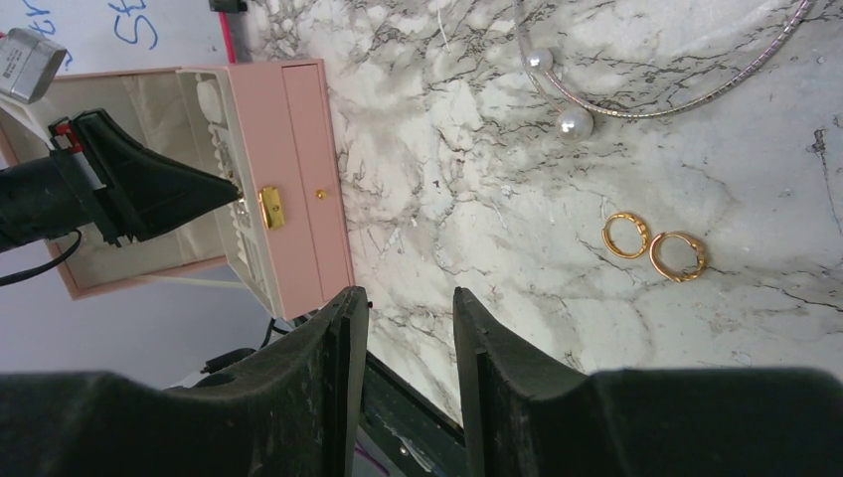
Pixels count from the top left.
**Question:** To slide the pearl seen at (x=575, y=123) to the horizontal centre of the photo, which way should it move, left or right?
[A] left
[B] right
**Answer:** A

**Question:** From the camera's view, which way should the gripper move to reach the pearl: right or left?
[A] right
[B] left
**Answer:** A

